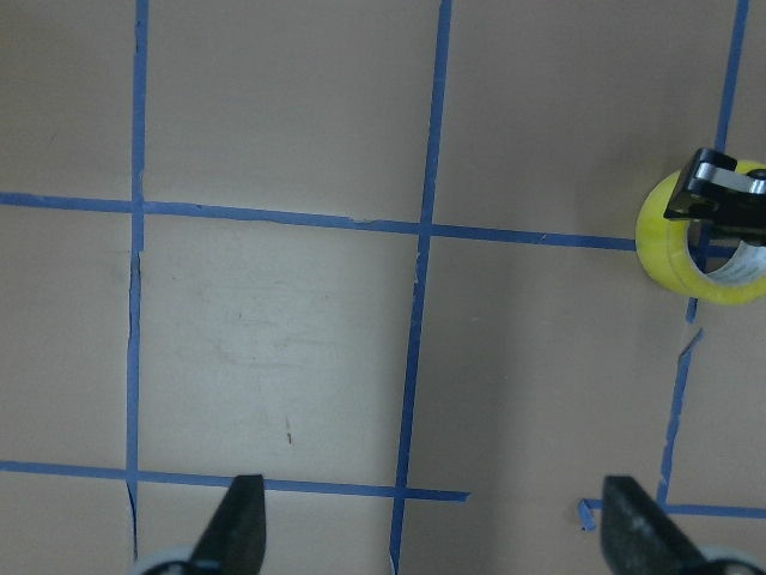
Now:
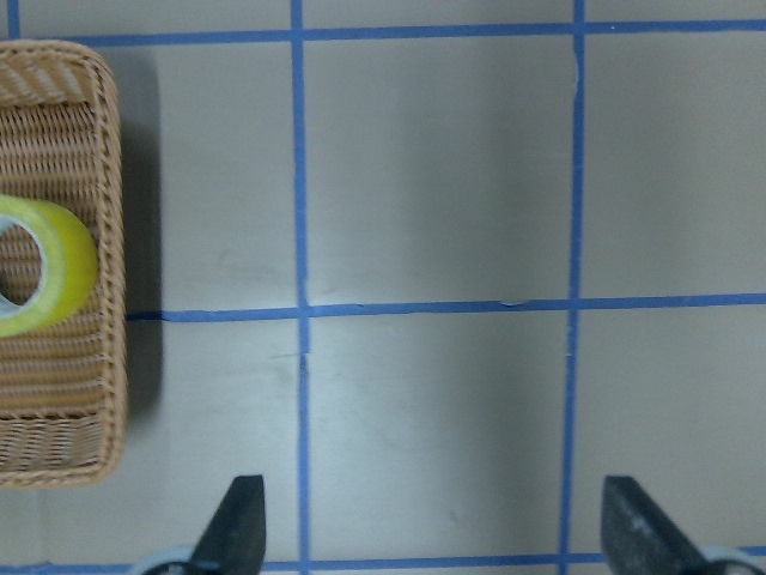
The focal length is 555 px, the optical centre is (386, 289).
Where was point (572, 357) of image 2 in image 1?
[422, 284]
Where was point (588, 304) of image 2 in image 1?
[439, 231]
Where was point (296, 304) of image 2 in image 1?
[130, 198]
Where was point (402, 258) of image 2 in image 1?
[248, 159]
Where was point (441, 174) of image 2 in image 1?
[294, 70]
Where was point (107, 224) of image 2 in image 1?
out of view
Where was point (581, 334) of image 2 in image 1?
[432, 260]
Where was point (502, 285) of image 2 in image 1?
[353, 200]
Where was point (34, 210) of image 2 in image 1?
out of view
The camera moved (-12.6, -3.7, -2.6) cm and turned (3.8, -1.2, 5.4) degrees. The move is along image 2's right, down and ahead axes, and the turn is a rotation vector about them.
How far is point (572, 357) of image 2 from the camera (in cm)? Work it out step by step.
In image 1: (422, 284)
Lens distortion: small
Without the rotation = (422, 284) rotated by (-3.8, 1.2, -5.4) degrees = (435, 317)
Shift in x = 435 - 572 = -137 px
Pixels from centre = 435 - 386 = 49 px
Depth = (focal length * move right - pixels from centre * move ahead) / shift = (555 * (-12.6) - 49 * (-2.6)) / (-137) = (-6993 - (-127.4)) / (-137) = -6865.6 / (-137) = 50.1 cm
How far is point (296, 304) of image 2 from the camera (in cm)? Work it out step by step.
In image 1: (130, 198)
Lens distortion: small
Without the rotation = (130, 198) rotated by (-3.8, 1.2, -5.4) degrees = (140, 260)
Shift in x = 140 - 296 = -156 px
Pixels from centre = 140 - 386 = -246 px
Depth = (focal length * move right - pixels from centre * move ahead) / shift = (555 * (-12.6) - (-246) * (-2.6)) / (-156) = (-6993 - 639.6) / (-156) = -7632.6 / (-156) = 48.9 cm
